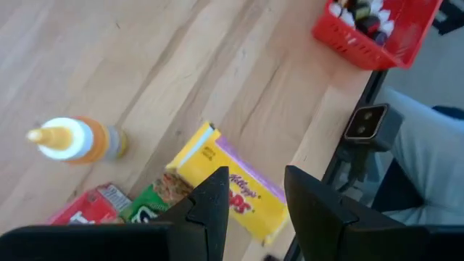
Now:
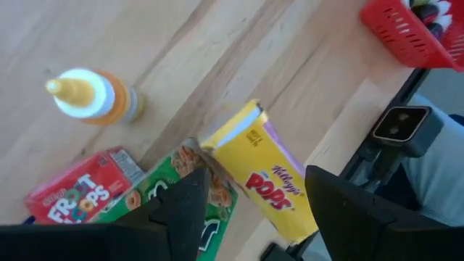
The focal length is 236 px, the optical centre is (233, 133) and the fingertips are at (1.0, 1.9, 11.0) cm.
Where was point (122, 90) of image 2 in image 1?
[100, 131]
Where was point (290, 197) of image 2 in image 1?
[248, 200]
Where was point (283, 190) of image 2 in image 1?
[241, 195]
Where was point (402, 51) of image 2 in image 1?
[355, 58]
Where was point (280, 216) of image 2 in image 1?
[244, 219]
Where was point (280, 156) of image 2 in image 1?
[234, 165]
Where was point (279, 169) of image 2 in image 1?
[235, 177]
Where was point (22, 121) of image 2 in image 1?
[15, 173]
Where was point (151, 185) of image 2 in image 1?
[133, 211]
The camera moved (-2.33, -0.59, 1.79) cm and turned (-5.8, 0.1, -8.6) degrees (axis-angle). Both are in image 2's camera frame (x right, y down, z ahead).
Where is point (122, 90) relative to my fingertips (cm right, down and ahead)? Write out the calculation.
Match in image 1: (100, 131)
Lens distortion: small
With the camera's turn undone = (100, 131) rotated by (5.8, -0.1, 8.6) degrees = (102, 87)
Parallax in x = 102 - 122 = -20 px
Pixels from centre = 102 - 233 = -131 px
Depth = (focal length · move right - pixels from centre · move ahead) / parallax = (236 · (-2.33) - (-131) · 1.79) / (-20) = (-549.88 - (-234.49)) / (-20) = -315.39 / (-20) = 15.8 cm
Right of the camera ≈ -7.6 cm
Down from the camera ≈ -2.9 cm
Offset = (right, down, depth) - fingertips = (-7.6, -2.9, 15.8) - (1.0, 1.9, 11.0) = (-8.6, -4.8, 4.8) cm
Between the fingers? no
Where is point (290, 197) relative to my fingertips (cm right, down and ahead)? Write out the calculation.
Match in image 1: (248, 200)
Lens distortion: small
With the camera's turn undone = (248, 200) rotated by (5.8, -0.1, 8.6) degrees = (239, 176)
Parallax in x = 239 - 290 = -51 px
Pixels from centre = 239 - 233 = 6 px
Depth = (focal length · move right - pixels from centre · move ahead) / parallax = (236 · (-2.33) - 6 · 1.79) / (-51) = (-549.88 - 10.74) / (-51) = -560.62 / (-51) = 11.0 cm
Right of the camera = (x - centre x) · depth / focal length = (290 - 233) · 11.0 / 236 = 2.7 cm
Down from the camera = (y - centre y) · depth / focal length = (197 - 133) · 11.0 / 236 = 3.0 cm
Offset = (right, down, depth) - fingertips = (2.7, 3.0, 11.0) - (1.0, 1.9, 11.0) = (1.7, 1.1, 0.0) cm
Between the fingers? maybe
